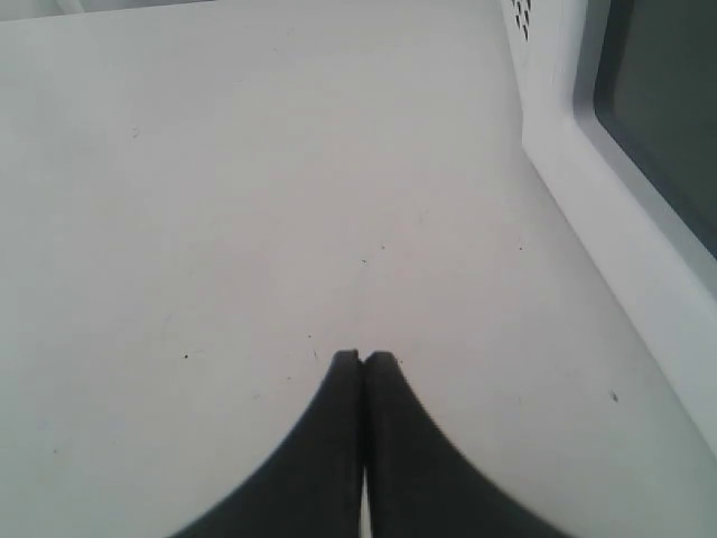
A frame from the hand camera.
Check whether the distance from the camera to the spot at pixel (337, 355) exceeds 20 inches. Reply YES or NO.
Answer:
NO
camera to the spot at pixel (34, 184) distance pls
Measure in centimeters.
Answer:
42.9 centimeters
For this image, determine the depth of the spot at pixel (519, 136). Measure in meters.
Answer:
0.411 meters
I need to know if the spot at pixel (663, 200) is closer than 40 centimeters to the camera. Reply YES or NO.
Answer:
YES
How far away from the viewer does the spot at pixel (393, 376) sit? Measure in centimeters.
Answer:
10.2 centimeters
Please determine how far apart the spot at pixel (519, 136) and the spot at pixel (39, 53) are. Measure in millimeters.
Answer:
548 millimeters
